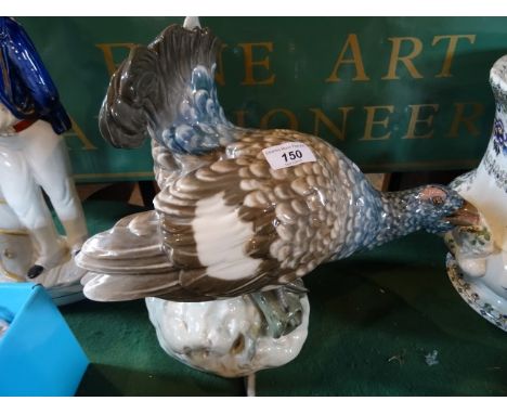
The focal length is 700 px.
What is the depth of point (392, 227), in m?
0.643
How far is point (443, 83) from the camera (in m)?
0.761
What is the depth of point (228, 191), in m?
0.532
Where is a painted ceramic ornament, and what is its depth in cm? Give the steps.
Pixel: (232, 215)
Edges: (108, 88), (307, 322)
Size in the image = √((307 − 108)² + (322 − 88)²) = 307 px
Physical size ≈ 24.5 cm
Distance = focal length × physical size / size in the image = 700 × 24.5 / 307 = 55.9 cm
